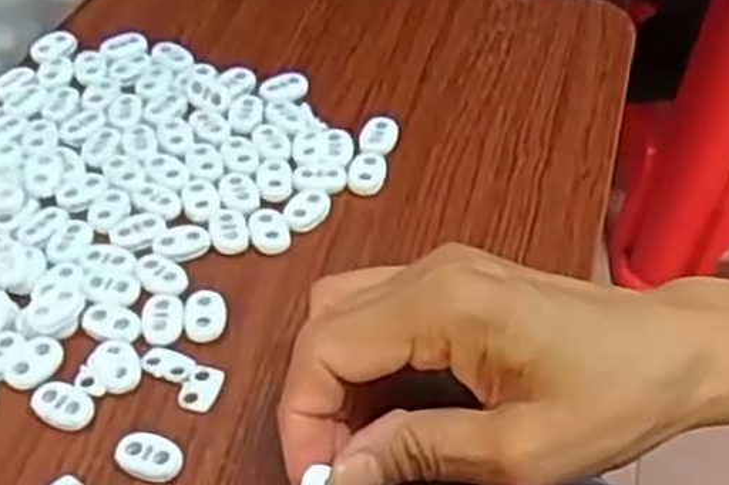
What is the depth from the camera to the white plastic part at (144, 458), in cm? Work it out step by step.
Edge pixels: (113, 458), (184, 458)
True size across the line of sight ≈ 2.4 cm
Apparent size = 184 - 113 = 71 px
Focal length ≈ 970 px
Distance = focal length × true size / apparent size = 970 × 2.4 / 71 = 32.8 cm
